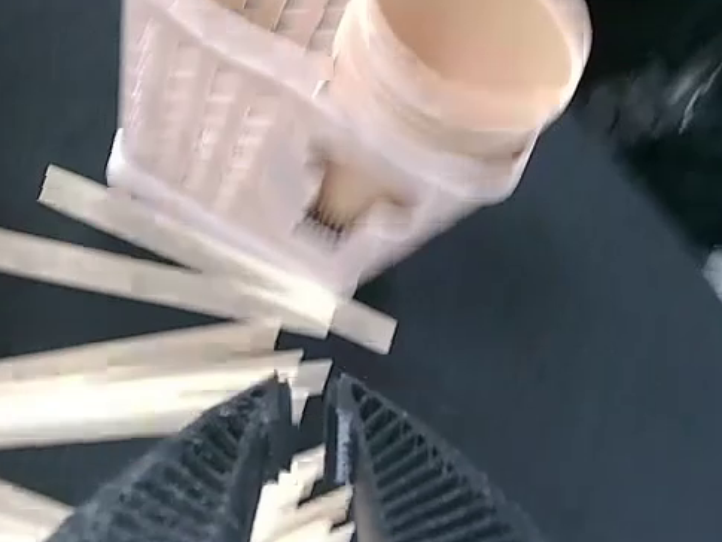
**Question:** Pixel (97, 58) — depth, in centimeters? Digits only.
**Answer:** 35.4

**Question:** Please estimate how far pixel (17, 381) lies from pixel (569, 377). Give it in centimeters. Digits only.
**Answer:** 29.5

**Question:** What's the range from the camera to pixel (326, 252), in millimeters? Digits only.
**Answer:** 311

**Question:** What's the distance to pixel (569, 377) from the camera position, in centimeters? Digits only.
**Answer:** 40.1

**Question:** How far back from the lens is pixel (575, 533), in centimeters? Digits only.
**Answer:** 37.4

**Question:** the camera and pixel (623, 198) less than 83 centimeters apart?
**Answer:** yes

